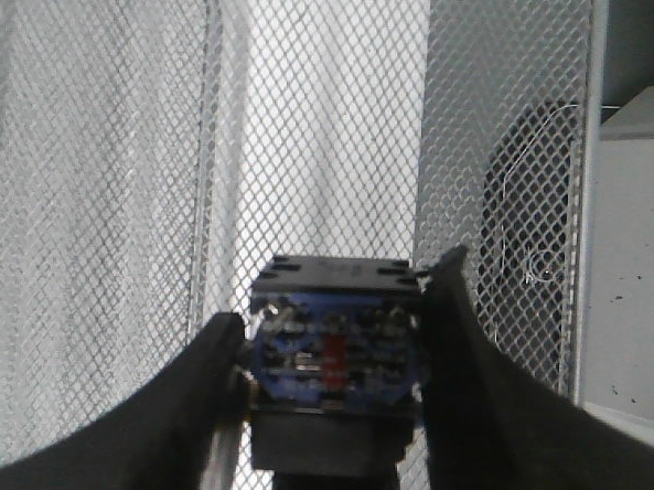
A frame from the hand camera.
**Question:** Depth to the point at 66,216, please. Answer in centimetres. Tell me briefly.
**Answer:** It's 25.8 centimetres away.

**Question:** What's the camera's distance to the point at 196,43? Answer in centimetres. Tell me briefly.
**Answer:** Its depth is about 26.0 centimetres.

**Question:** Tell me the distance from the viewpoint to the point at 163,274. Answer in centimetres. Tell me briefly.
**Answer:** Around 26.0 centimetres.

